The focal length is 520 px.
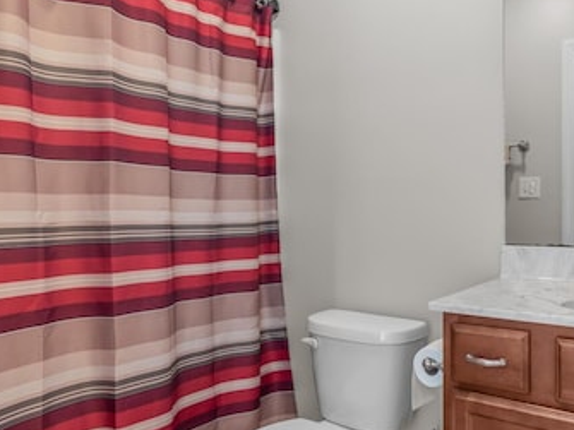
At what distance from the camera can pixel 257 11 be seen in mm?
2145

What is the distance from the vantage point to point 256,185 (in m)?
2.08

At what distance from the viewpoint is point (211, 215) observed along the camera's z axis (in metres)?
1.94

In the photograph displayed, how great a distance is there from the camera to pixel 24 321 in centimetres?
150

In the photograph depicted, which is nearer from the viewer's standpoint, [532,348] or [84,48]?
[532,348]

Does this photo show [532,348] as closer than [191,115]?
Yes

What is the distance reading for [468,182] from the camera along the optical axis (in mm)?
1713

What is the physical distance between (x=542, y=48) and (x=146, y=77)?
1274 mm

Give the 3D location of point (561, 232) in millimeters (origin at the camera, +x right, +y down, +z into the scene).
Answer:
(879, 55, 1561)

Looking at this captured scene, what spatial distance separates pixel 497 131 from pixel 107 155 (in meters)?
1.22

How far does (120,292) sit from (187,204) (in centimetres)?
37

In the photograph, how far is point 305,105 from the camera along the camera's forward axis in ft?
7.07

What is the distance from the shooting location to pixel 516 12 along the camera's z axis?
1.61 meters

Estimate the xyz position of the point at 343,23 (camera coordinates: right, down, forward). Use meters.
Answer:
(0.23, -0.75, 2.02)

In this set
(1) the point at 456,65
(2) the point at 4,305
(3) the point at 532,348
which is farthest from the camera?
(1) the point at 456,65

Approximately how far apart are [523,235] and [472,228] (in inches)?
6.9

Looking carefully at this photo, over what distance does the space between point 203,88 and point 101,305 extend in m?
0.80

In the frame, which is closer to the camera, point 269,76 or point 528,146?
point 528,146

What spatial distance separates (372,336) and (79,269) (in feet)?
2.96

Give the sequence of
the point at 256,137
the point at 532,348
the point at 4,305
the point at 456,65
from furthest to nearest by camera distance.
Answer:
the point at 256,137 > the point at 456,65 > the point at 4,305 > the point at 532,348

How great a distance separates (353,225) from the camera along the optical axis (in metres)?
2.02

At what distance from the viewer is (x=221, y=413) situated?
199 centimetres

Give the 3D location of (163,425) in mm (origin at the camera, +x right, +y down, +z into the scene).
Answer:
(-380, 673, 1770)
